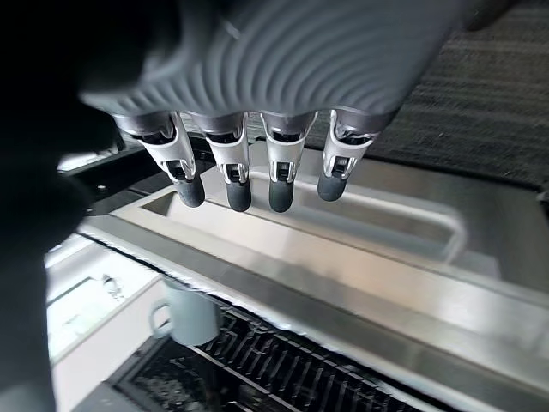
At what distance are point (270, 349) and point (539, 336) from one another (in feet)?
1.26

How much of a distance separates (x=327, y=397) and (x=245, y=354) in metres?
0.14

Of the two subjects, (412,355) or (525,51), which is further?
(525,51)

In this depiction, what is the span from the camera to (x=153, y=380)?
16.18 inches

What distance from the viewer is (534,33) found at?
0.46 meters

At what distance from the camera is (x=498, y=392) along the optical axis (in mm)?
116

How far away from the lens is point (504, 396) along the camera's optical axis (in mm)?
115

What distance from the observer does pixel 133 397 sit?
0.39 meters

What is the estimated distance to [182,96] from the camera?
2.25 inches

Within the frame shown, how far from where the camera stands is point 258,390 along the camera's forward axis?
41.0 centimetres

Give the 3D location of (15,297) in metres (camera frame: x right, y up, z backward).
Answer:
(-0.055, -0.017, -0.060)

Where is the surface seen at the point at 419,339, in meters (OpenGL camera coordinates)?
(0.079, -0.060, -0.136)

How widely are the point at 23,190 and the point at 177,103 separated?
0.04 m

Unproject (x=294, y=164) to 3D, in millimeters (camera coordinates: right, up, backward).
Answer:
(17, 28, -136)

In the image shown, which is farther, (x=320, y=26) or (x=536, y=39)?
(x=536, y=39)

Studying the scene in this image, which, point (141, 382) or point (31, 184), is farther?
point (141, 382)

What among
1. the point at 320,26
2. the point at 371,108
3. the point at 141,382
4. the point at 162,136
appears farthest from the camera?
the point at 141,382

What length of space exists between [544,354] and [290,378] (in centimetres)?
36.5

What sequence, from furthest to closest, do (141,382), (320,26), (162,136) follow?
(141,382), (162,136), (320,26)

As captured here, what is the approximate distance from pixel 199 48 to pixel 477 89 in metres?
0.69

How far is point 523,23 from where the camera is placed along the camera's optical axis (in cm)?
45.8

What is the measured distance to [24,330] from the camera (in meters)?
0.06

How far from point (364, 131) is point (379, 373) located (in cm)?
10.9
